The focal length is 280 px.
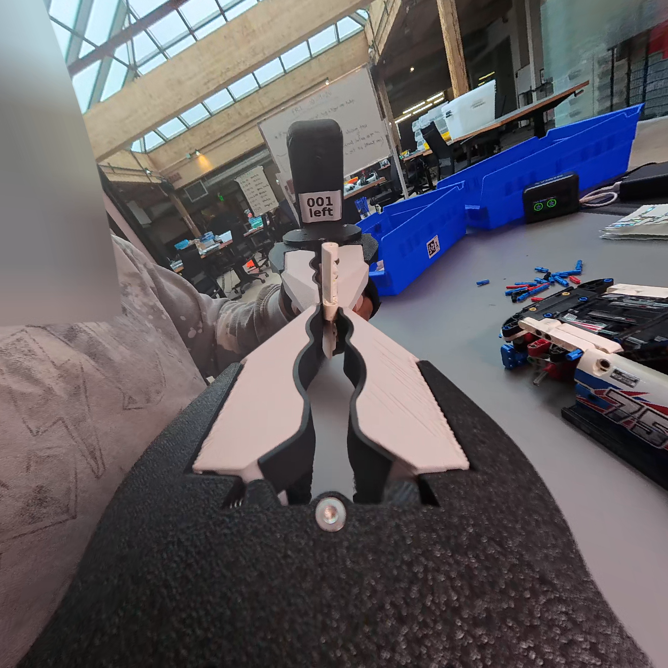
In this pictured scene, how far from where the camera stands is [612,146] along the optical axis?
20.15 inches

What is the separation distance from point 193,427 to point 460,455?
0.218ft

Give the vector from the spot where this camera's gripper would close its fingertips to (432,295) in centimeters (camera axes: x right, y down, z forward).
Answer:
(15.1, -4.4, 27.7)

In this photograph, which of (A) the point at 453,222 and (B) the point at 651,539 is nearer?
(B) the point at 651,539

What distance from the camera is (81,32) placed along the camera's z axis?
4.003 m

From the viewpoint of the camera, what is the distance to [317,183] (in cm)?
24.8

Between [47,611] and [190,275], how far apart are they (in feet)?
11.995

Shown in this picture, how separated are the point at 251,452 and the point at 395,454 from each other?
0.112ft

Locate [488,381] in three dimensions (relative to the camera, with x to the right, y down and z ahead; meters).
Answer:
(0.138, 0.043, 0.250)

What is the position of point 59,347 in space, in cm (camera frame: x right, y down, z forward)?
(-19.7, 0.9, 20.1)

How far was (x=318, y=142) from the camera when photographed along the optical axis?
0.222 metres

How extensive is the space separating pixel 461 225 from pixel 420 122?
5346 mm

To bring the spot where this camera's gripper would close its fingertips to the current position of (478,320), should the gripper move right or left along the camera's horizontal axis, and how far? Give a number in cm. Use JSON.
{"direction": "right", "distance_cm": 17.1}

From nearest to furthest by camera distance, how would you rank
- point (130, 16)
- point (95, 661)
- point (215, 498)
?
point (95, 661) → point (215, 498) → point (130, 16)

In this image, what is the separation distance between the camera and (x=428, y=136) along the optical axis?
3.057m

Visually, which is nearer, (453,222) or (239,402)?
(239,402)

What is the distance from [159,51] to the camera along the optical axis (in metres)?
4.553

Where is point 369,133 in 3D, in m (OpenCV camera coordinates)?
(0.277, -1.569, 2.196)

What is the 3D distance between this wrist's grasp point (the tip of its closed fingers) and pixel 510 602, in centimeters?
12.6

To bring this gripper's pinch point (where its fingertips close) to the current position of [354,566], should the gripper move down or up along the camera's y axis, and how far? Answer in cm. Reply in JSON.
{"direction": "down", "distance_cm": 5.2}

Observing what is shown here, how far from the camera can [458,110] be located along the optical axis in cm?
360.9

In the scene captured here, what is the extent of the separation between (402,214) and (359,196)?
2.599m

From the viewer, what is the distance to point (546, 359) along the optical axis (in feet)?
0.723

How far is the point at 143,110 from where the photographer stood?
14.182ft

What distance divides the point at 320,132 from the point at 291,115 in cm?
238.7

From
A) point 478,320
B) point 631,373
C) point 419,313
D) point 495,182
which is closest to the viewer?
point 631,373

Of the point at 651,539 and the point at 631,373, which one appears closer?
the point at 651,539
